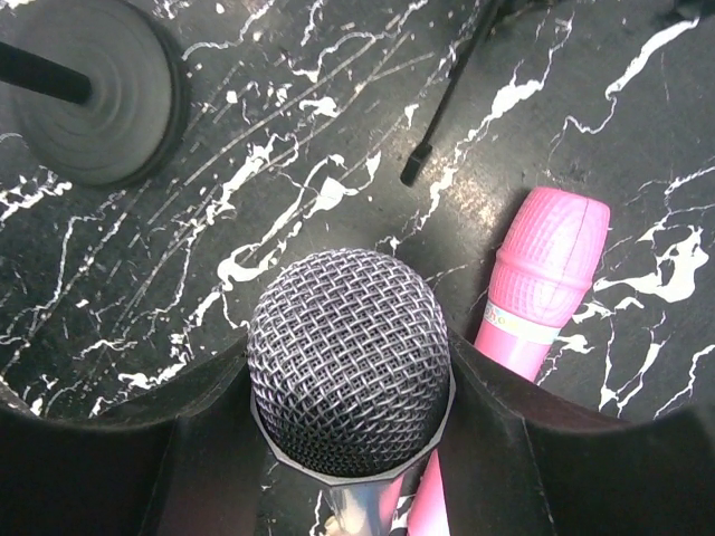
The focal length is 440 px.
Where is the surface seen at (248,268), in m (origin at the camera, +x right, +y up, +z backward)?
(-0.066, 0.002, -0.264)

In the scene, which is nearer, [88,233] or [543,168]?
[543,168]

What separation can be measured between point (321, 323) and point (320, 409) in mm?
18

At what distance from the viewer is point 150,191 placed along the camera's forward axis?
0.267m

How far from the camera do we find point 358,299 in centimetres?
9.9

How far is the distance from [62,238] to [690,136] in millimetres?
368

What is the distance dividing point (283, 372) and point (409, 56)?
20.0cm

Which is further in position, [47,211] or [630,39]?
[47,211]

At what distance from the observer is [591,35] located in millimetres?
219

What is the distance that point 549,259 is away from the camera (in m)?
0.197

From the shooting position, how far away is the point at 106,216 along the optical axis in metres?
0.274

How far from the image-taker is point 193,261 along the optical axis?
26.9 cm

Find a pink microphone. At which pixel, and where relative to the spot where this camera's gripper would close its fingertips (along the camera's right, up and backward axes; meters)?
[547,268], offset (0.087, 0.022, -0.049)

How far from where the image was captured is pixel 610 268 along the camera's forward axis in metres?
0.232

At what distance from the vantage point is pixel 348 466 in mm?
96

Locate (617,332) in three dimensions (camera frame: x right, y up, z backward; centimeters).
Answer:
(14.1, -3.2, -23.6)

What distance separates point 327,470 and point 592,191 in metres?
0.204

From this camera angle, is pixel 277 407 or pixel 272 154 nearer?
pixel 277 407
